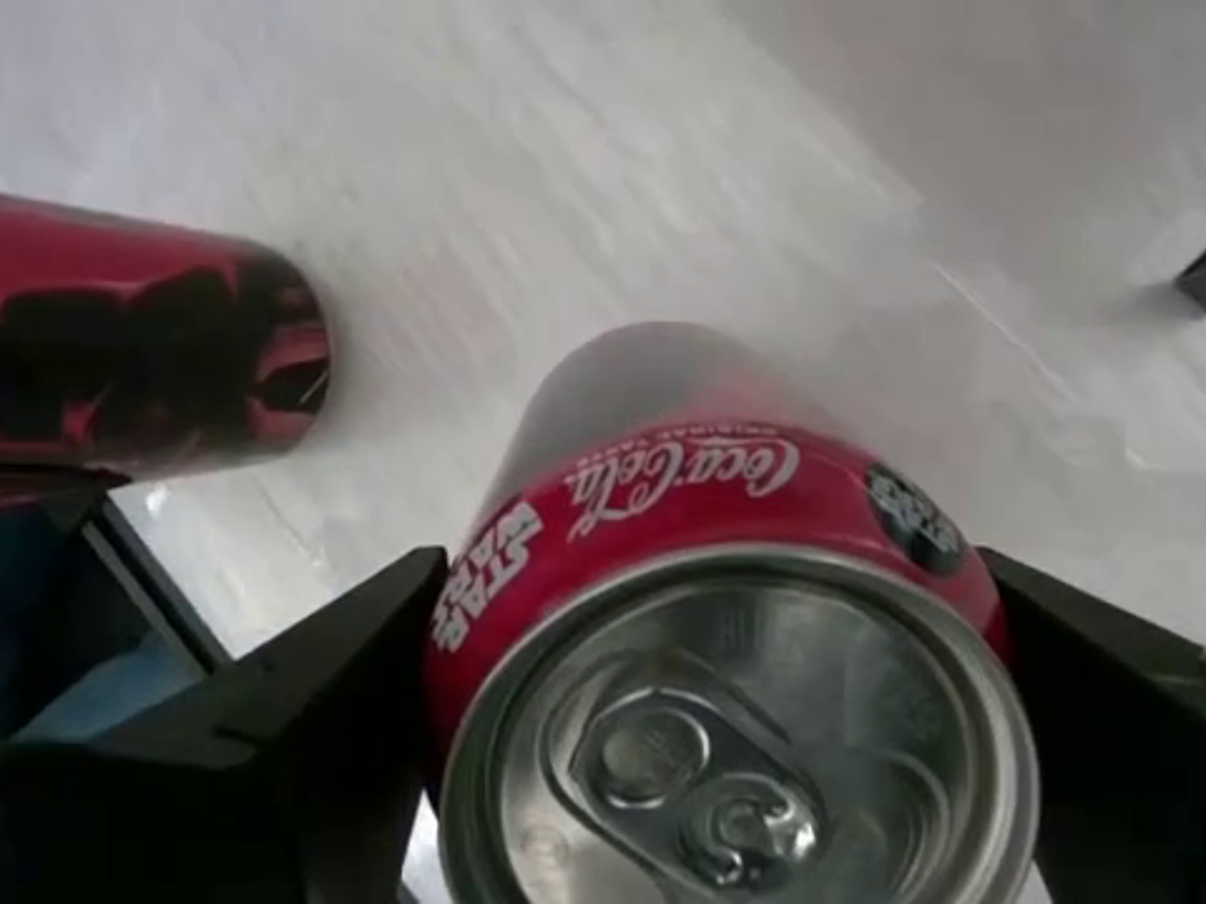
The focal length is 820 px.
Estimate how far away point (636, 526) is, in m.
0.071
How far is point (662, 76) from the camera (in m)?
0.203
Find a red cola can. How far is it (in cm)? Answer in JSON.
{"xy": [729, 726], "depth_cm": 7.2}
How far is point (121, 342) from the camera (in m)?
0.166
